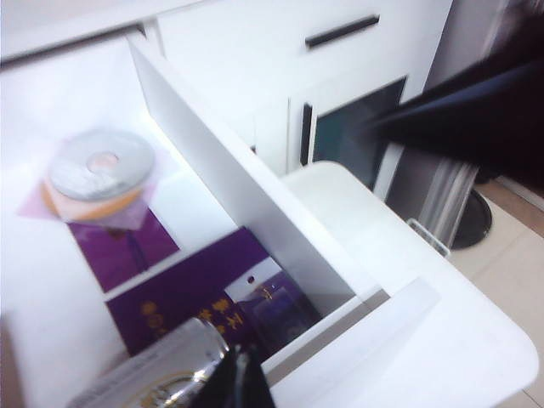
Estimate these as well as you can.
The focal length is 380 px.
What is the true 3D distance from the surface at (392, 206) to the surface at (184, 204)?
97.1 cm

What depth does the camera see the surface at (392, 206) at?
128.7 cm

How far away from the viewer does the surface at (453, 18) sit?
78.3 cm

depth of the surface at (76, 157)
48.3 cm

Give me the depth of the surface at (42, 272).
38.9 cm

